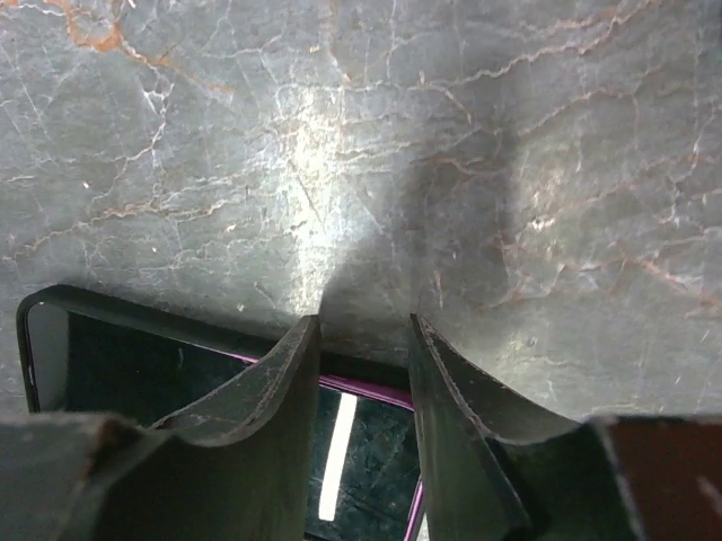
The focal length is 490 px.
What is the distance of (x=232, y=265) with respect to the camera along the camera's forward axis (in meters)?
0.157

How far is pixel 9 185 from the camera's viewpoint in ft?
0.535

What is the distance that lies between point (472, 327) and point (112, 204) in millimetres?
121

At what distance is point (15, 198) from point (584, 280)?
0.184 meters

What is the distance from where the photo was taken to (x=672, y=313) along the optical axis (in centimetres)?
13.5

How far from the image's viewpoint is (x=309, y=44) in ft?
0.421

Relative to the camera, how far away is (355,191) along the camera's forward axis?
0.140m

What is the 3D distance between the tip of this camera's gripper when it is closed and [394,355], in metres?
0.016

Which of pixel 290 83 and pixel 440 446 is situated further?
pixel 290 83

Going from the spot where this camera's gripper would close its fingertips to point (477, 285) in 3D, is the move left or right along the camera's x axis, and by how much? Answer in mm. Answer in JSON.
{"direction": "right", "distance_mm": 34}

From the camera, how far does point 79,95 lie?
146 millimetres

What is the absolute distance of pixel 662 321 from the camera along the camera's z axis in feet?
0.447

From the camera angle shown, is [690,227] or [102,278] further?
[102,278]

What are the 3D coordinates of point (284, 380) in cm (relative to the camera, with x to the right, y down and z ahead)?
(-1.5, 2.1, 9.4)

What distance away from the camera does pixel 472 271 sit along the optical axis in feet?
0.466

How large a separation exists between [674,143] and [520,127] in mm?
38

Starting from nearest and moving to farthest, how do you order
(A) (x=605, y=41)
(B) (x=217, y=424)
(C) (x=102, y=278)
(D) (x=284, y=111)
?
1. (B) (x=217, y=424)
2. (A) (x=605, y=41)
3. (D) (x=284, y=111)
4. (C) (x=102, y=278)

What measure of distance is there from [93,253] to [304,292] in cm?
7.5

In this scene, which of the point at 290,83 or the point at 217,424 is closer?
the point at 217,424

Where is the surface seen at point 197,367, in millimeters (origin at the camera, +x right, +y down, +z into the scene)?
(-52, 31, 156)

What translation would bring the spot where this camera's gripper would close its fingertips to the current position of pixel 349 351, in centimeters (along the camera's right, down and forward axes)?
(-0.5, 0.9, 1.1)

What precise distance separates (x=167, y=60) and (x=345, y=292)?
8.4cm

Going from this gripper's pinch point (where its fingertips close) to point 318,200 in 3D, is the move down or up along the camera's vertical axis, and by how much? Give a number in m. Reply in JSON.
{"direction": "up", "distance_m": 0.039}

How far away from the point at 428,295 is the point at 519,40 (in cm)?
7.3

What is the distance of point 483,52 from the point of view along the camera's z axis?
0.396ft

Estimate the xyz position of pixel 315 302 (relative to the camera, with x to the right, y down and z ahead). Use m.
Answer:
(-0.015, 0.010, 0.156)

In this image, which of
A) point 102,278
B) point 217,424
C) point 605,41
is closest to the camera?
point 217,424
